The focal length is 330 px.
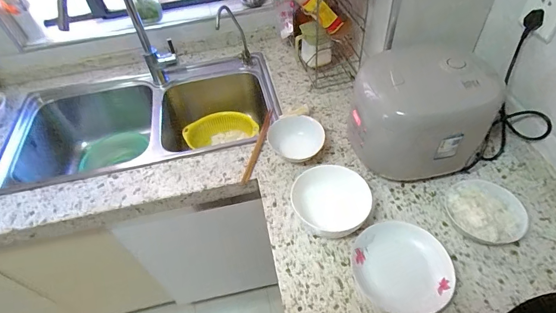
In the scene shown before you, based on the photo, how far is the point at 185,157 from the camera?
2.680 feet

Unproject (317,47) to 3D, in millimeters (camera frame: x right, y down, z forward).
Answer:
(105, -293, 897)

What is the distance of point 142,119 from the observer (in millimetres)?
1098

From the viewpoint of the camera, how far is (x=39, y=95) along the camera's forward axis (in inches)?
39.84

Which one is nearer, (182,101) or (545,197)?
(545,197)

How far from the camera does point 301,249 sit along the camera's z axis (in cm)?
64.3

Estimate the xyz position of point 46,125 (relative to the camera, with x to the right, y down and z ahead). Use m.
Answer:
(-0.688, -0.092, 0.992)

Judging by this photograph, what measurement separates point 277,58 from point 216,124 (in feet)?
0.983

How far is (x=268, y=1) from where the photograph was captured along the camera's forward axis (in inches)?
43.33

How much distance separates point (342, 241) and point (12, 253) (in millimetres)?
846

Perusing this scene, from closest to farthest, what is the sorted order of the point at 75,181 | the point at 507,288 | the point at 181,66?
the point at 507,288 → the point at 75,181 → the point at 181,66

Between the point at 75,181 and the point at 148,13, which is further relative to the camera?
the point at 148,13

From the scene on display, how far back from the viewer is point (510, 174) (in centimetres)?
72.7

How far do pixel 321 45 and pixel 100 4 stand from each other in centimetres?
70.9

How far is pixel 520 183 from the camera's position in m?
0.708

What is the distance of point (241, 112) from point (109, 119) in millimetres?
427

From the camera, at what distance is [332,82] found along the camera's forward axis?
3.169 ft

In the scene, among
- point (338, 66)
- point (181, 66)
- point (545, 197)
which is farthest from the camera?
point (181, 66)

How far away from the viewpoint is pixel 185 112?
109.7 cm

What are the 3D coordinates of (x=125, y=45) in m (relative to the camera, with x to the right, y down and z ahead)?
(-0.486, -0.354, 1.063)

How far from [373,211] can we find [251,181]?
0.279 m

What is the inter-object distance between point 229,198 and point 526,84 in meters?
0.700
